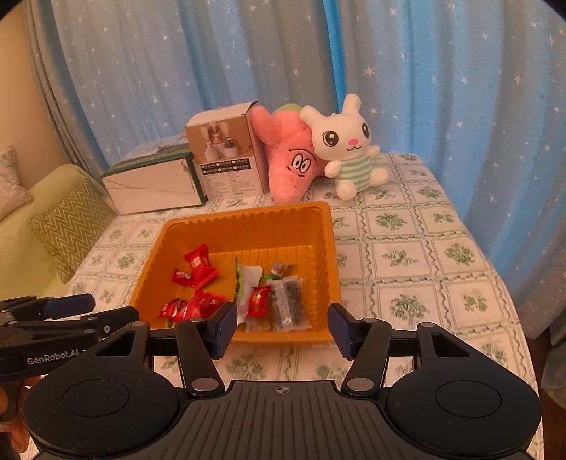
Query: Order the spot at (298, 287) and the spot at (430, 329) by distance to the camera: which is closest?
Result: I'd say the spot at (430, 329).
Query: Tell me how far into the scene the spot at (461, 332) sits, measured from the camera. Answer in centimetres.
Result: That's 26.1 centimeters.
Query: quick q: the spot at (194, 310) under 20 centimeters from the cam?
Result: no
